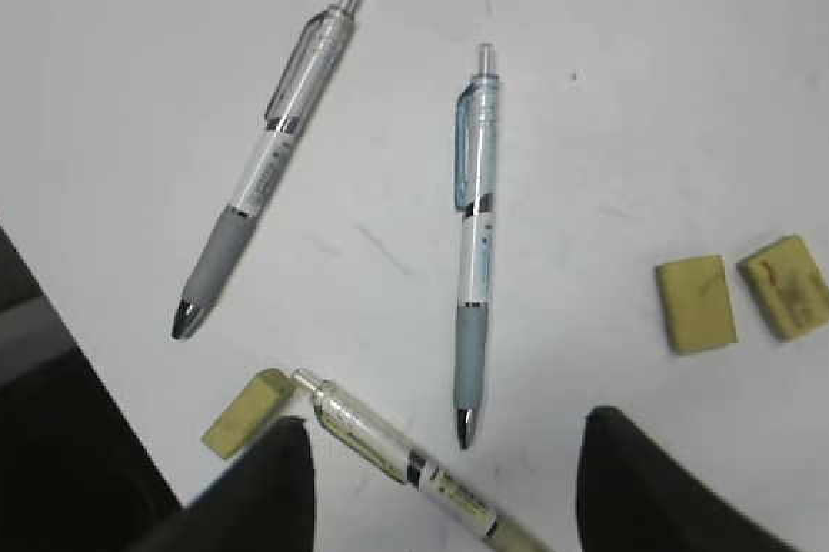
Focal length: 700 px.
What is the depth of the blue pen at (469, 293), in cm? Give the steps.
Real span ≈ 14.9 cm
Opposite edges: (464, 448), (479, 46)
Span in pixels = √((479 - 464)² + (448 - 46)²) = 402 px
Depth = focal length × real span / span in pixels = 700 × 14.9 / 402 = 25.9 cm
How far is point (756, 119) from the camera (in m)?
0.26
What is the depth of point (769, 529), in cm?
26.5
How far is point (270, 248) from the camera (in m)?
0.27
